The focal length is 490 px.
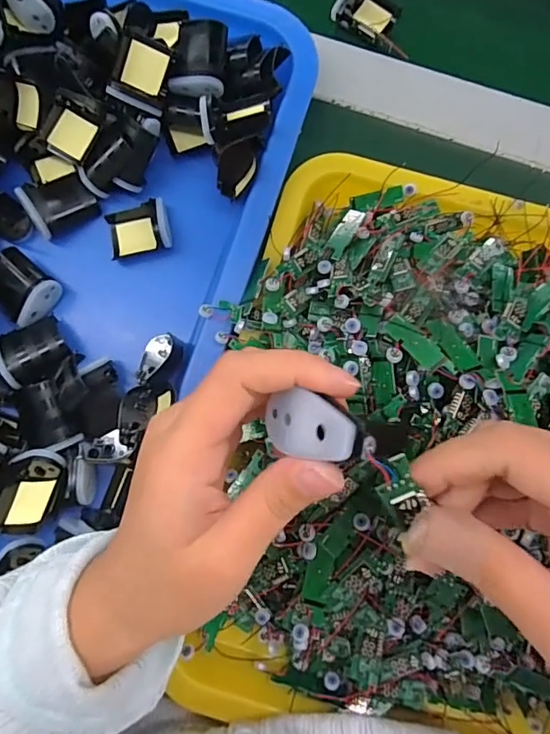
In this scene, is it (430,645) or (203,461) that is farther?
(430,645)

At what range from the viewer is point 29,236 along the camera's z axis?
33.0 centimetres

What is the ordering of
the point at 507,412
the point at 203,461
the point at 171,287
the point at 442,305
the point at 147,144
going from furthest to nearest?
the point at 171,287 > the point at 147,144 > the point at 442,305 > the point at 507,412 > the point at 203,461

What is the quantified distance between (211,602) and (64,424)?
6.61 inches

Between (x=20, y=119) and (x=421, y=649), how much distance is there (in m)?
0.394

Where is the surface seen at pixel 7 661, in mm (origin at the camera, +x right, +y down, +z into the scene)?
(-102, 112, 200)

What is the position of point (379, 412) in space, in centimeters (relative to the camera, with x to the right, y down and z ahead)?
(5.4, 2.3, 25.7)

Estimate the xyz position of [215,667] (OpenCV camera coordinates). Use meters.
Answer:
(-0.032, 0.163, 0.284)

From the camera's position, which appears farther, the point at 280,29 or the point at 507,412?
the point at 280,29

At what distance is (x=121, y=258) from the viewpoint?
0.330 m

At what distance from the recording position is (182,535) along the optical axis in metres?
0.160

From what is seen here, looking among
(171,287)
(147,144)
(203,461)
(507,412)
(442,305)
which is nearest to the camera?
(203,461)

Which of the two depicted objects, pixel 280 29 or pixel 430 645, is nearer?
pixel 430 645

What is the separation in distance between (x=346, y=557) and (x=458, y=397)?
0.099 metres

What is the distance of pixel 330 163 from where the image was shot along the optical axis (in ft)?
1.013

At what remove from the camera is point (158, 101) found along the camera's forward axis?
0.998 ft

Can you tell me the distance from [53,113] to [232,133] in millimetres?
120

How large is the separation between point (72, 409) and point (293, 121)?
0.224 metres

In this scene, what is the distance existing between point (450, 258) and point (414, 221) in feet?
0.109

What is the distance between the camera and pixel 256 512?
16.2cm

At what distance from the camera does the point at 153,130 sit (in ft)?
0.995

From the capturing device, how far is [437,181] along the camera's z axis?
0.980 ft

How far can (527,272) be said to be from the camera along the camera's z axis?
30.4 centimetres
